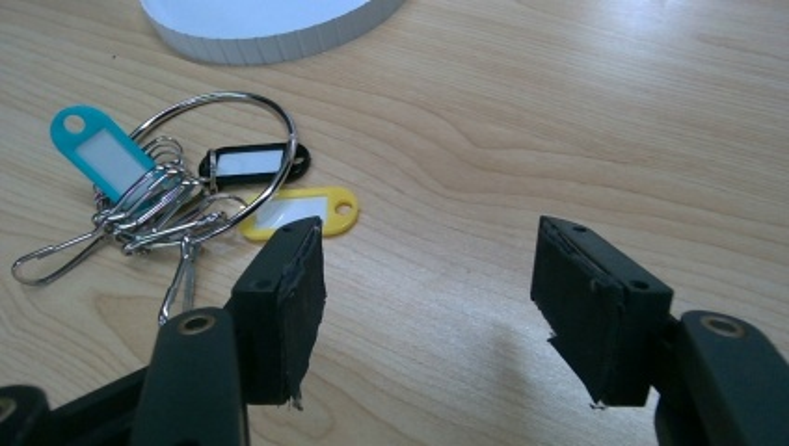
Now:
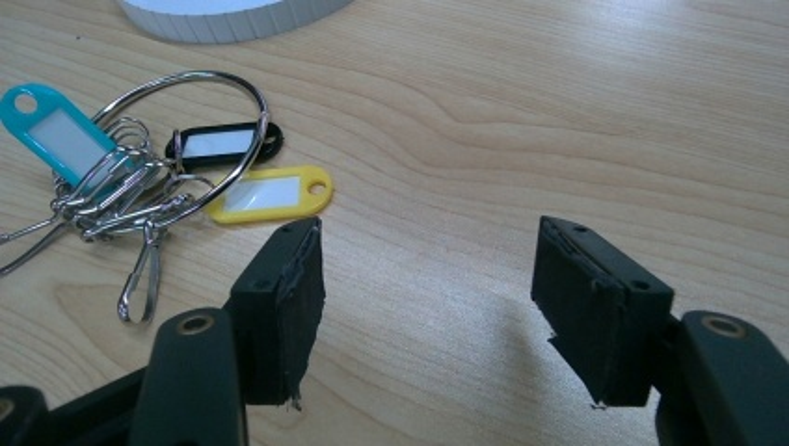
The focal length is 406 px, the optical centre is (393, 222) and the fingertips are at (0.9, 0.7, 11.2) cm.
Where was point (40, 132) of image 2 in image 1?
[85, 151]
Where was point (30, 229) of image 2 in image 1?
[72, 242]
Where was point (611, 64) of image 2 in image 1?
[623, 94]
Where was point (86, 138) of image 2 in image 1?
[128, 157]
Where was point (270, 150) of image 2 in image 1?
[299, 171]
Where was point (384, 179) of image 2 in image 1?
[407, 201]
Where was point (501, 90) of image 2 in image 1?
[519, 117]
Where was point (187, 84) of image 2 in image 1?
[218, 104]
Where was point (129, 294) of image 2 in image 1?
[168, 307]
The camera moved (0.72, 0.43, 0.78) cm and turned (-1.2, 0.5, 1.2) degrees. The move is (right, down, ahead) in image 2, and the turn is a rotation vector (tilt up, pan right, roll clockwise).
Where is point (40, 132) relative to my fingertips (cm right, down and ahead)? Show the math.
Same point in image 1: (85, 151)
Lens distortion: small
Without the rotation = (85, 151) rotated by (1.2, -0.5, -1.2) degrees = (77, 148)
Parallax in x = 77 - 40 = 37 px
Pixels from centre = 77 - 393 = -316 px
Depth = (focal length * move right - pixels from centre * move ahead) / parallax = (406 * 0.72 - (-316) * 0.78) / 37 = (292.32 - (-246.48)) / 37 = 538.8 / 37 = 14.6 cm
Right of the camera ≈ -12.9 cm
Down from the camera ≈ -3.2 cm
From the fingertips = (right, down, depth) - fingertips = (-12.9, -3.2, 14.6) - (0.9, 0.7, 11.2) = (-13.8, -3.9, 3.4) cm
Is that point where the fingertips would close? no
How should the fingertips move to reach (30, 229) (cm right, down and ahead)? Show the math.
Same point in image 1: (72, 242)
Lens distortion: small
Without the rotation = (72, 242) rotated by (1.2, -0.5, -1.2) degrees = (67, 240)
Parallax in x = 67 - 30 = 37 px
Pixels from centre = 67 - 393 = -326 px
Depth = (focal length * move right - pixels from centre * move ahead) / parallax = (406 * 0.72 - (-326) * 0.78) / 37 = (292.32 - (-254.28)) / 37 = 546.6 / 37 = 14.8 cm
Right of the camera ≈ -13.4 cm
Down from the camera ≈ 0.3 cm
From the fingertips = (right, down, depth) - fingertips = (-13.4, 0.3, 14.8) - (0.9, 0.7, 11.2) = (-14.3, -0.4, 3.6) cm
Is that point where the fingertips would close? no
